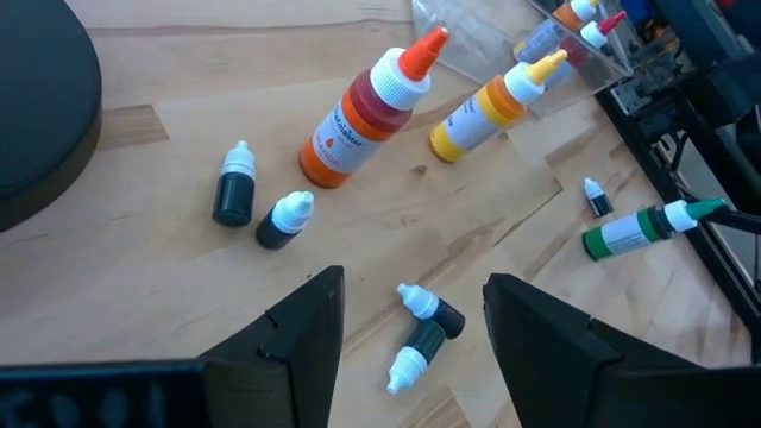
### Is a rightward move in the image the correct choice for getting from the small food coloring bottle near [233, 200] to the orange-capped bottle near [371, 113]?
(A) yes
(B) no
(A)

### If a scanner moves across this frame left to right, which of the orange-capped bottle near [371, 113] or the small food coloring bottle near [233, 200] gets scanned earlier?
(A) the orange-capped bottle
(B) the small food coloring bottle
(B)

